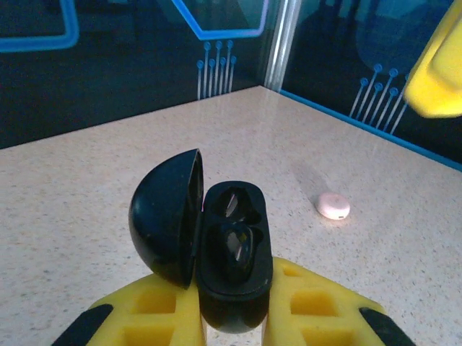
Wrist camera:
Distance of the lid at (x=165, y=220) from the lens? Reply in plain English.

Along the camera's viewing axis, the lid at (x=165, y=220) is 65 mm out.

The charging case at (x=232, y=311) from the lid at (x=165, y=220), distance? Reply in plain English.

Taking depth into account, the charging case at (x=232, y=311) and the lid at (x=165, y=220) are 27 mm apart.

How wide does the lid at (x=165, y=220) measure? Reply in plain English.

The estimated width of the lid at (x=165, y=220) is 19 mm.

How far off is the charging case at (x=232, y=311) from whoever took this picture? Reply in plain English.

Seen from the camera, the charging case at (x=232, y=311) lies at a depth of 67 mm.

